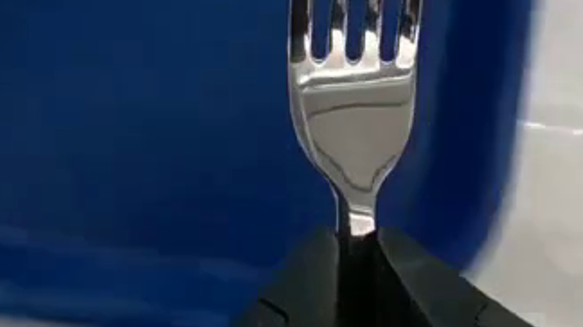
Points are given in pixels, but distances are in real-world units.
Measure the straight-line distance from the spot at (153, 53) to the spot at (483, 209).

Somewhere around 0.127 m.

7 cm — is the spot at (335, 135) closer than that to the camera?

no

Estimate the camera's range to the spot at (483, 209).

0.198 m, roughly.

